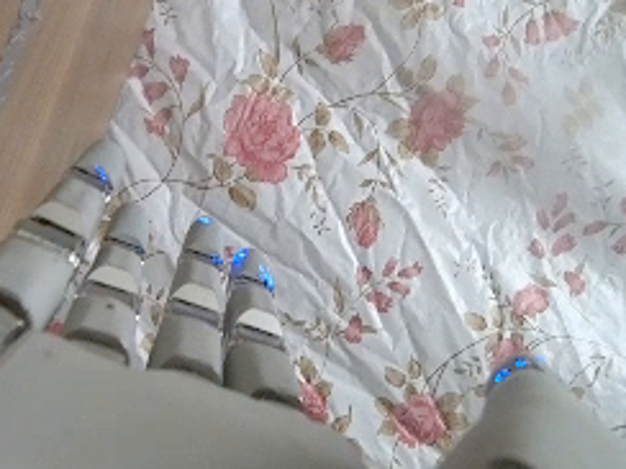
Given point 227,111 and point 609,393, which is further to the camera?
point 609,393

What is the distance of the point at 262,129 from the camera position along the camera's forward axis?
55.9cm

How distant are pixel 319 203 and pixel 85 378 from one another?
1.650 ft

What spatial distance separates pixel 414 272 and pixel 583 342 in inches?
7.44

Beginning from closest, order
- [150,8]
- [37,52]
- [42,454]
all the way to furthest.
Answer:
[42,454] < [37,52] < [150,8]

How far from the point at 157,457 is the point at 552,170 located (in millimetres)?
604

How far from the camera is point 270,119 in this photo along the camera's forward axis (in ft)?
1.84

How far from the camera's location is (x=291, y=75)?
1.868 ft

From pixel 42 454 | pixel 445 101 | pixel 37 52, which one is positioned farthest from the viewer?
pixel 445 101

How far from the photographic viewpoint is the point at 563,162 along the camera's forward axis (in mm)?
608

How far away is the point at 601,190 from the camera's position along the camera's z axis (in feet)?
2.02

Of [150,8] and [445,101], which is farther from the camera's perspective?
[445,101]

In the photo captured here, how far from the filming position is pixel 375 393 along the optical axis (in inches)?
22.96

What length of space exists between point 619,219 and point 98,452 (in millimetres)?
650

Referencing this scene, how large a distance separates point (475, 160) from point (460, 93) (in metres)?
0.06

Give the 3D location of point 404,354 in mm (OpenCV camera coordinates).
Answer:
(87, 111, 584)

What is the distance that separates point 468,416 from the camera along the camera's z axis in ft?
1.96

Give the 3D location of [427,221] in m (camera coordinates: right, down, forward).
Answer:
(0.110, -0.012, 0.592)

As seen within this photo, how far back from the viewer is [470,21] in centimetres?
58.7

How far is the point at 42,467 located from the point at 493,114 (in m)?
0.59

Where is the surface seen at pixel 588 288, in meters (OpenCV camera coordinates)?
(0.278, 0.052, 0.627)

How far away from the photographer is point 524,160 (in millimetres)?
604

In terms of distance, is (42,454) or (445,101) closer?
(42,454)
